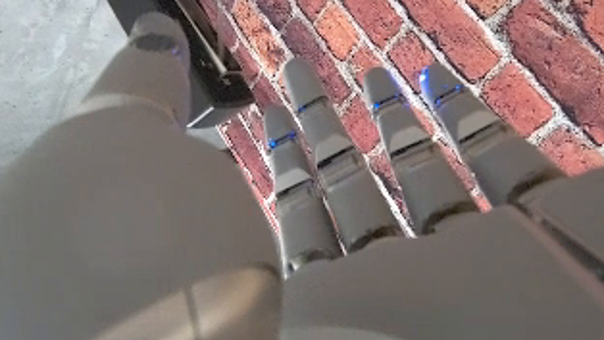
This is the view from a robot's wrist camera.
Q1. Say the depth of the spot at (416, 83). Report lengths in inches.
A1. 25.6 inches

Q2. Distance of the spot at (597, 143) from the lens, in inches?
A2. 20.2 inches

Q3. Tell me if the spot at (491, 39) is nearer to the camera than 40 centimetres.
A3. no

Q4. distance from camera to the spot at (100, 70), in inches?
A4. 43.7 inches

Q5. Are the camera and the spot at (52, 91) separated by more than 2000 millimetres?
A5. no

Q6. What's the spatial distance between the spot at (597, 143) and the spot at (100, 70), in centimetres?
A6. 108.5 centimetres

